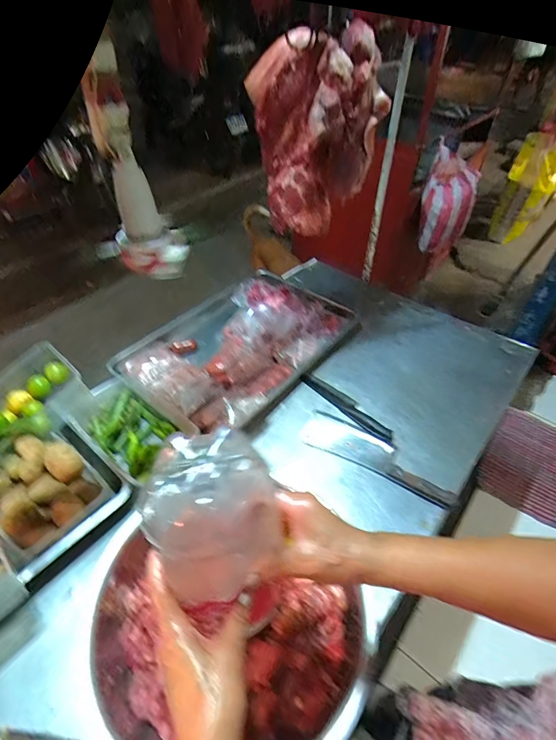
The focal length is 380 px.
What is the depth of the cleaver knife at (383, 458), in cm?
79.4
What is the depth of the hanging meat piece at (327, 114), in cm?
78.9
